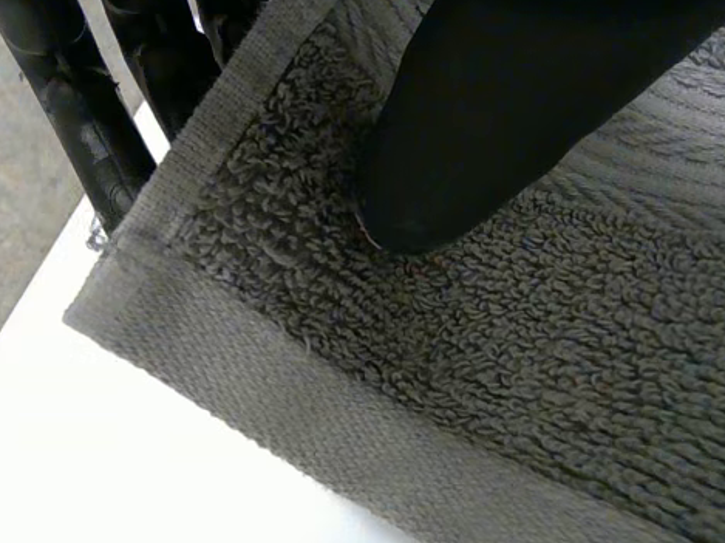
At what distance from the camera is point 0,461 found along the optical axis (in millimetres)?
430

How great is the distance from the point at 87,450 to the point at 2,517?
90 mm

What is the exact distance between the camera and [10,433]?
44.3 cm

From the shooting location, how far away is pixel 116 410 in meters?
0.367

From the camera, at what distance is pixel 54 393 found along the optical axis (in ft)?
1.404

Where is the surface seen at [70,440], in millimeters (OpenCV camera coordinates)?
(-189, 109, 384)

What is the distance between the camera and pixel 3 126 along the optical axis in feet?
1.651

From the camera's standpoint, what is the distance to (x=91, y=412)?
1.261 feet

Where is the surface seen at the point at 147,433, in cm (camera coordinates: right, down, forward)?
(-12.0, 9.1, 33.5)

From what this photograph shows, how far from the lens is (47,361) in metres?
0.457

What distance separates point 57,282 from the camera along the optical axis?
509 mm

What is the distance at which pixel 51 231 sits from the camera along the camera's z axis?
0.551m

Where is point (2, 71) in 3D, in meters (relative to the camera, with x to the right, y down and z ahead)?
(-0.311, -0.172, 0.491)
